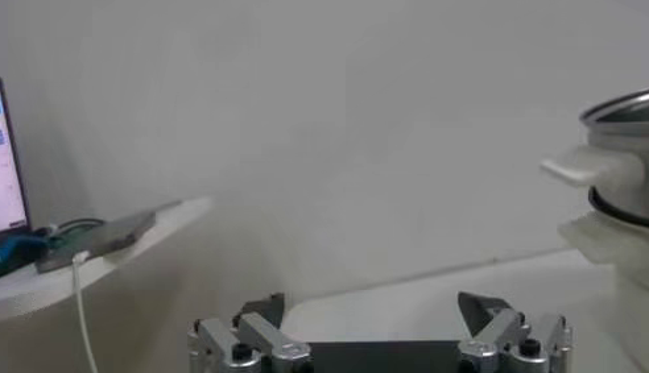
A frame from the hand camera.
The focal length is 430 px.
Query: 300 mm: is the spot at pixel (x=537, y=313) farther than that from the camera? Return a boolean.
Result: true
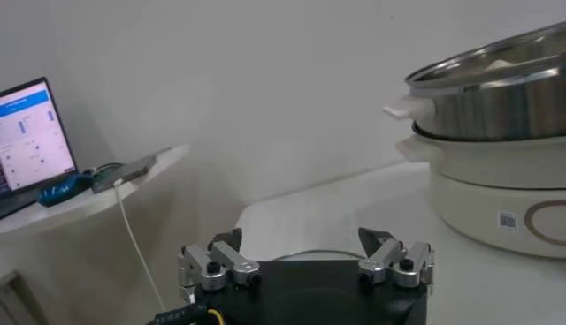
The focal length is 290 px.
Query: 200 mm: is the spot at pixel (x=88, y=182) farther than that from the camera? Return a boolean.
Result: true
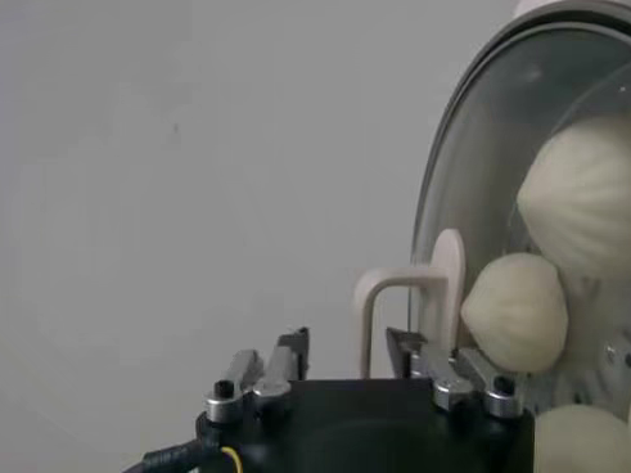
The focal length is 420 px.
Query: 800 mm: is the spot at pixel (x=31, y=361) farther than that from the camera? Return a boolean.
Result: false
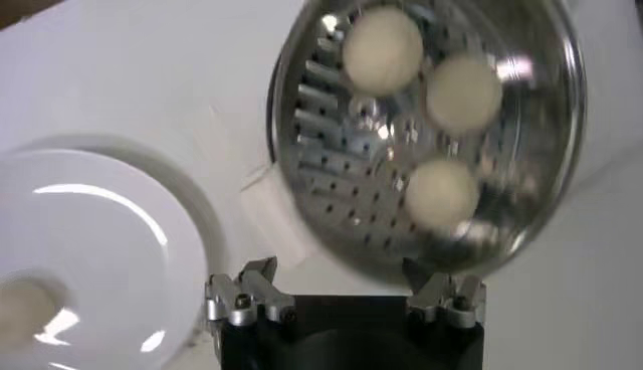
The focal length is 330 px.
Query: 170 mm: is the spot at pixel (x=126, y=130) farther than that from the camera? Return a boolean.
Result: true
